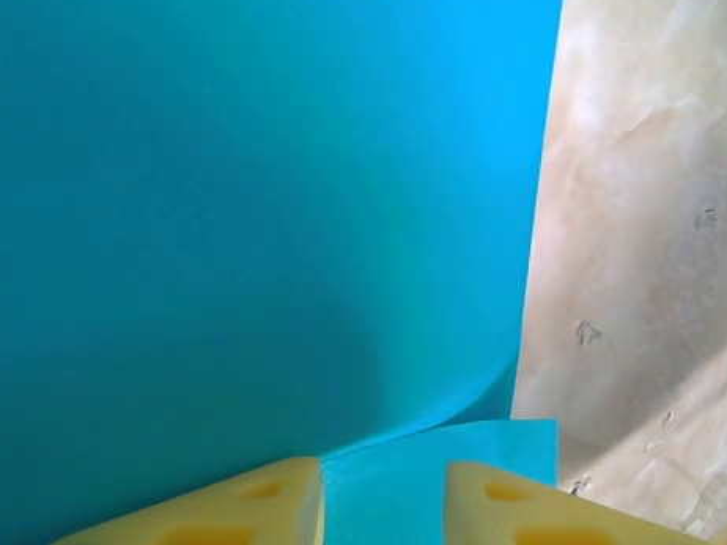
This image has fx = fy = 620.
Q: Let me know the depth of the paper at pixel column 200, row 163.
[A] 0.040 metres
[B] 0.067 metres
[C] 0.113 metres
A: B
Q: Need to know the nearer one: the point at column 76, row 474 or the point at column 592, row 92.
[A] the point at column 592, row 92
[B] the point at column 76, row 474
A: B
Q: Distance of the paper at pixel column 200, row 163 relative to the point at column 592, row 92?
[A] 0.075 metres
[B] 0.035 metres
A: A
